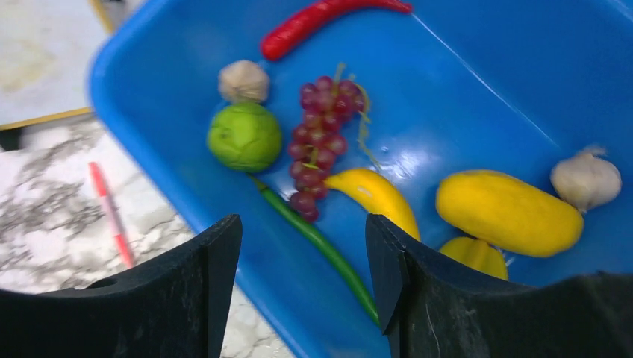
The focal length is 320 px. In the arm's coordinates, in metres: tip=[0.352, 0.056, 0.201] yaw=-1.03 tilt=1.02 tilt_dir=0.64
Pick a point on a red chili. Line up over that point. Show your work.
Red chili: pixel (284, 40)
Going straight down, the gripper lands at: (340, 222)
Offset right in the picture ≈ -0.049 m
Offset up in the picture ≈ 0.184 m
Picture right, in the arm's axes = (cos(yaw), sin(yaw)) = (cos(-1.03), sin(-1.03)) = (0.515, -0.857)
Picture up, in the arm's axes = (-sin(yaw), cos(yaw)) = (0.857, 0.515)
Move = offset right × picture right + offset up × picture up = -0.049 × (0.515, -0.857) + 0.184 × (0.857, 0.515) = (0.132, 0.137) m
Target = tip + move = (0.352, 0.056) + (0.132, 0.137) = (0.484, 0.193) m
Length of the move = √(0.132² + 0.137²) = 0.190 m
Lined up before moving (within 0.02 m)? 0.190 ≥ 0.02, so no
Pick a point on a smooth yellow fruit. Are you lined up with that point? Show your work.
Smooth yellow fruit: pixel (489, 204)
Going straight down, the gripper lands at: (340, 222)
Offset right in the picture ≈ 0.127 m
Offset up in the picture ≈ 0.013 m
Picture right, in the arm's axes = (cos(yaw), sin(yaw)) = (cos(-1.03), sin(-1.03)) = (0.515, -0.857)
Picture up, in the arm's axes = (-sin(yaw), cos(yaw)) = (0.857, 0.515)
Move = offset right × picture right + offset up × picture up = 0.127 × (0.515, -0.857) + 0.013 × (0.857, 0.515) = (0.077, -0.102) m
Target = tip + move = (0.352, 0.056) + (0.077, -0.102) = (0.429, -0.046) m
Length of the move = √(0.077² + (-0.102)²) = 0.128 m
Lined up (within 0.02 m)? 0.128 ≥ 0.02, so no
